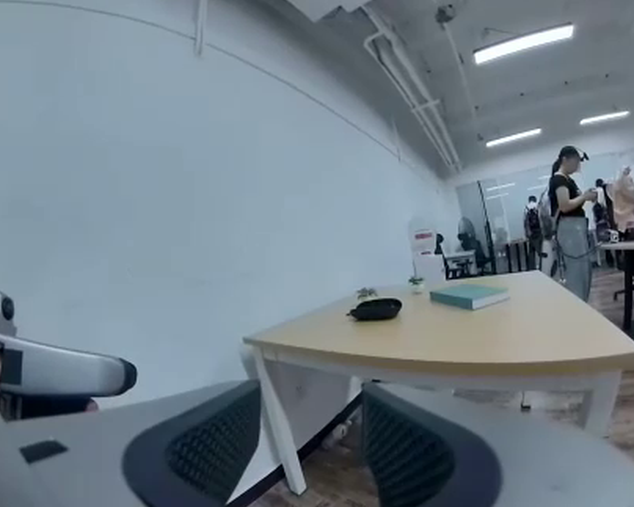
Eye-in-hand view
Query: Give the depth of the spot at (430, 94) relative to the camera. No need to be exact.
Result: ~270 centimeters
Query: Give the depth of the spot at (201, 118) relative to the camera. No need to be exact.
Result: ~88 centimeters
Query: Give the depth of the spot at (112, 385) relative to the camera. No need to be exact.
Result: ~10 centimeters
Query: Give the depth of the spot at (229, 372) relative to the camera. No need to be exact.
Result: ~79 centimeters
